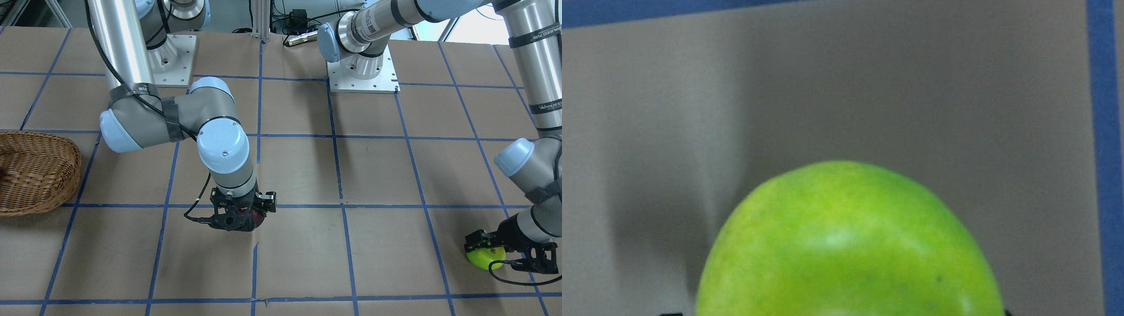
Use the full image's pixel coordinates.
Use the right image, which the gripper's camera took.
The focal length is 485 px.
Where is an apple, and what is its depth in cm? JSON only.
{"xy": [849, 289], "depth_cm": 12.1}
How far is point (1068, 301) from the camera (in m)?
0.17
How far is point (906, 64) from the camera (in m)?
0.16
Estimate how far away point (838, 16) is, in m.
0.16
